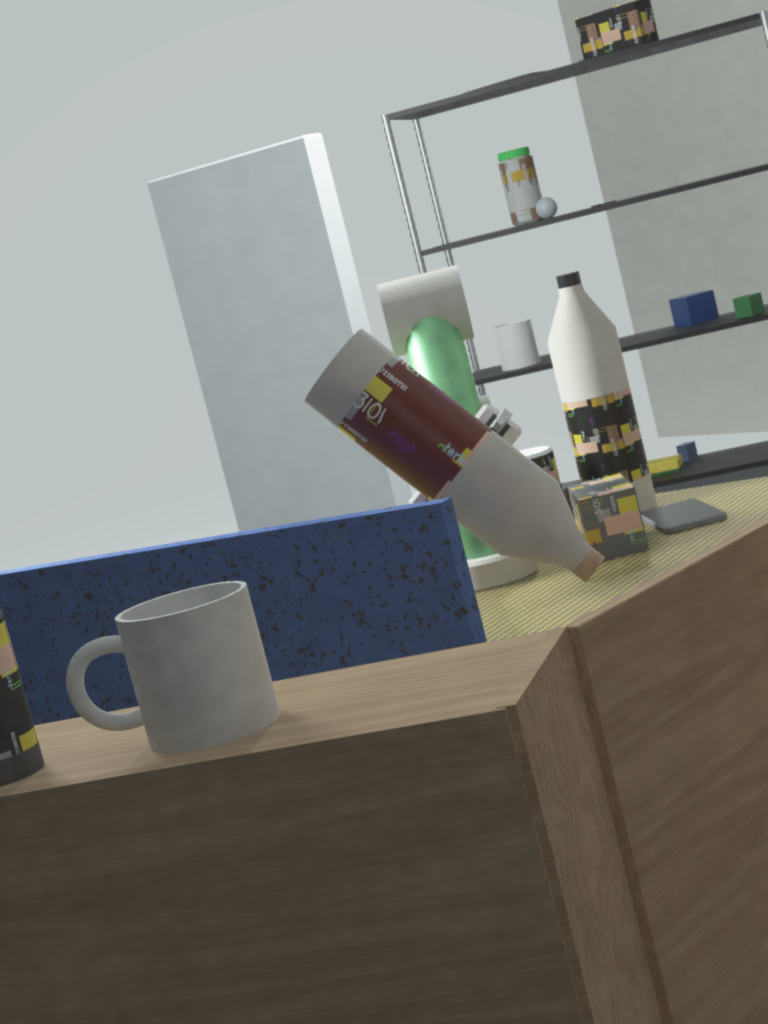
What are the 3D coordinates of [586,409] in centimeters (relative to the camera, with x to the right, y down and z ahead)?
(25.3, -12.8, 241.4)

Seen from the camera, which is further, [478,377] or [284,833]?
[478,377]

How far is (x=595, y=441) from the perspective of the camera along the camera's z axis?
2.419m

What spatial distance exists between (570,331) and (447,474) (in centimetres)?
68.5

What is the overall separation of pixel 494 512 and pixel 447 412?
0.335 feet

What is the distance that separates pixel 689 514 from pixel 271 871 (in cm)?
132.0

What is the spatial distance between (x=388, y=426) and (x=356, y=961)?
79.3 centimetres

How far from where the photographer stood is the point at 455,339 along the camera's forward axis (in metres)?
2.129

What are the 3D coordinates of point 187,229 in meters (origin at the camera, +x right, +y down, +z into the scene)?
(-0.423, -0.608, 4.159)

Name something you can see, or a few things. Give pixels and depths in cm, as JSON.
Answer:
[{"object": "phone", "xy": [682, 516], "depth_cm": 228.3}]

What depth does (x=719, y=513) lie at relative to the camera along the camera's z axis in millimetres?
2242

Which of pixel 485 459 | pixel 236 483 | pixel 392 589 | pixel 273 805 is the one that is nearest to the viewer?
pixel 273 805

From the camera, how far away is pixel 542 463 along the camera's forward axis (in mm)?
2380

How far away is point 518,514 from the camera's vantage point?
1.766 m

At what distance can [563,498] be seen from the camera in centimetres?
179.4

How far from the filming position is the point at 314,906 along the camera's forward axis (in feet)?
3.435

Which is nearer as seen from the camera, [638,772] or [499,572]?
[638,772]

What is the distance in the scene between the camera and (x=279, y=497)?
4.211 meters
